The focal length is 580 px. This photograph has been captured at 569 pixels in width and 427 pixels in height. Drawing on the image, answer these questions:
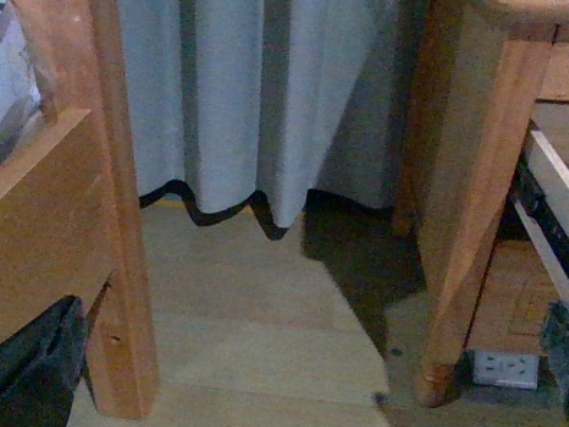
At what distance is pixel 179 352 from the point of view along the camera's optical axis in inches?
29.96

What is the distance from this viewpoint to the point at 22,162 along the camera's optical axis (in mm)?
358

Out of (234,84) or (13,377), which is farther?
(234,84)

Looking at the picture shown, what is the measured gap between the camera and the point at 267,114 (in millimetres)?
903

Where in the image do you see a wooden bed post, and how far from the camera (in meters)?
(82, 64), 0.418 meters

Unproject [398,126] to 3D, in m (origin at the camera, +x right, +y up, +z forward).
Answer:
(0.180, 0.139, 0.918)

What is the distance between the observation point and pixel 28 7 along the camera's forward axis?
0.394m

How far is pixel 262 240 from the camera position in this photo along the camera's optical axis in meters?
0.978

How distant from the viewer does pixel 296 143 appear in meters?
0.888

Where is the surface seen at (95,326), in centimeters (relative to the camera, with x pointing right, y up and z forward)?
(-19.1, -11.4, 57.4)

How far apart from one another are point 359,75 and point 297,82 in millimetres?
115

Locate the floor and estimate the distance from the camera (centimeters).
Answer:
[262, 380], 72.7 centimeters

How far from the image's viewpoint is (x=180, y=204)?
1065 millimetres

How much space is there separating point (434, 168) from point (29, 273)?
0.470 m

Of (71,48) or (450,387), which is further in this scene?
(450,387)

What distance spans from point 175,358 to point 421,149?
1.384 feet

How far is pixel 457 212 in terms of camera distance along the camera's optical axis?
560mm

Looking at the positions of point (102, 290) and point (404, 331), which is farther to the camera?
point (404, 331)

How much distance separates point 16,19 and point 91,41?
0.052 meters
